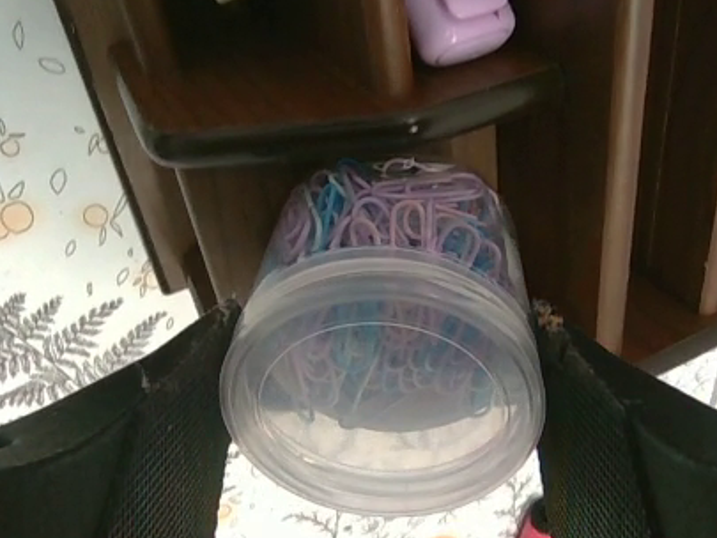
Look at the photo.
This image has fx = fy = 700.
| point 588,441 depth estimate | 99 millimetres |
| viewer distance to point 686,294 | 184 millimetres |
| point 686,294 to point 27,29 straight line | 202 millimetres |
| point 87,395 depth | 95 millimetres |
